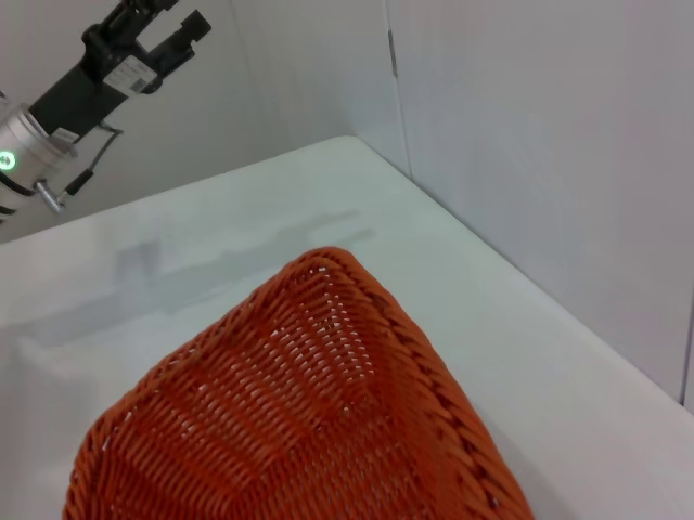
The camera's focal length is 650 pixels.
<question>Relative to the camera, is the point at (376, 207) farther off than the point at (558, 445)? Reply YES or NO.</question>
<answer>YES.</answer>
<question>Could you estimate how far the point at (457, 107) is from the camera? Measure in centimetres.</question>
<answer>56.5 cm.</answer>
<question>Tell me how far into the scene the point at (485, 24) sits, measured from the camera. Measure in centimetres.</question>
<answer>47.4 cm.</answer>
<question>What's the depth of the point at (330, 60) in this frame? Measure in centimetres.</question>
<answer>85.2 cm.</answer>
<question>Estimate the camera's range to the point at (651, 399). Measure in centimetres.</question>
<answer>44.0 cm.</answer>
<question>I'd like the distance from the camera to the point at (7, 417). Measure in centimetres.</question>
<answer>56.0 cm.</answer>
